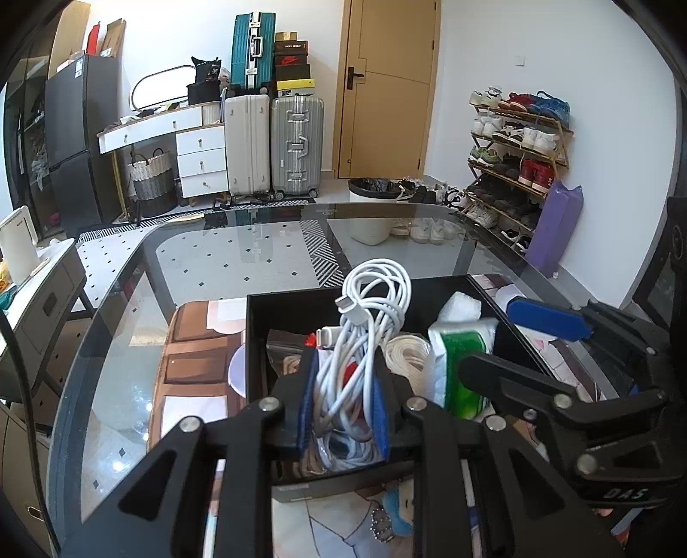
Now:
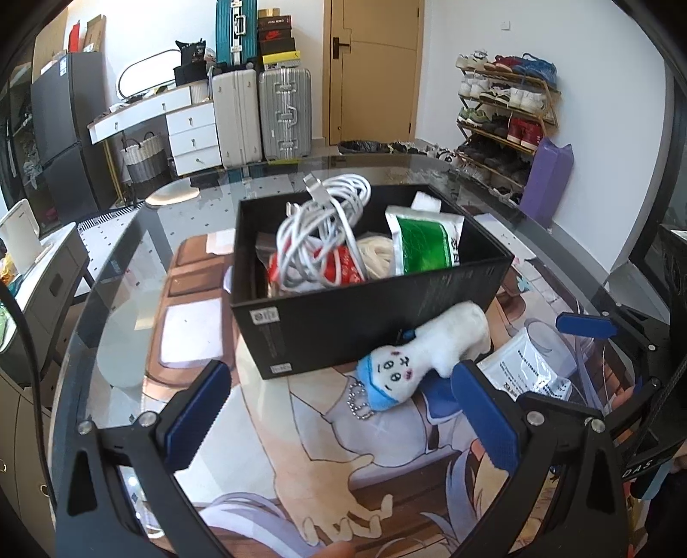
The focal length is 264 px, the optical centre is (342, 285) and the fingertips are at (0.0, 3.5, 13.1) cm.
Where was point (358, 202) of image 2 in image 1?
[399, 313]
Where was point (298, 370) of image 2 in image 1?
[317, 495]
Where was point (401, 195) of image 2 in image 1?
[437, 289]
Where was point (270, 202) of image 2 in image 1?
[285, 297]
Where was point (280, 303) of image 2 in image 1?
[313, 479]
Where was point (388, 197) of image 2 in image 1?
[424, 292]
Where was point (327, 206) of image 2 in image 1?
[364, 327]
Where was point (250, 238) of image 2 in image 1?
[261, 335]
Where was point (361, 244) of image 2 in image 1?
[389, 345]
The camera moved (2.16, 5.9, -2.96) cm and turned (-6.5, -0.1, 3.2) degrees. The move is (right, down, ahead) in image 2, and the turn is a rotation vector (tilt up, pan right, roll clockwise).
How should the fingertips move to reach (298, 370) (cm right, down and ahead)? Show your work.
Match in image 1: (317, 495)
Lens distortion: too large to triangulate
Estimated depth ≈ 16.5 cm
Right of the camera ≈ -2.9 cm
Down from the camera ≈ 5.6 cm
Offset = (right, down, depth) − fingertips = (-2.9, 5.6, 16.5) − (0.0, 3.5, 13.1) = (-2.9, 2.1, 3.4) cm
Between the fingers? no
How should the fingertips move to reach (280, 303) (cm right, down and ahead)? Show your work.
Match in image 1: (313, 479)
Lens distortion: too large to triangulate
Estimated depth ≈ 12.0 cm
Right of the camera = (x − centre x) × depth ÷ focal length = (280 − 342) × 12.0 ÷ 264 = -2.8 cm
Down from the camera = (y − centre y) × depth ÷ focal length = (303 − 285) × 12.0 ÷ 264 = 0.8 cm
Offset = (right, down, depth) − fingertips = (-2.8, 0.8, 12.0) − (0.0, 3.5, 13.1) = (-2.8, -2.7, -1.1) cm
Between the fingers? no
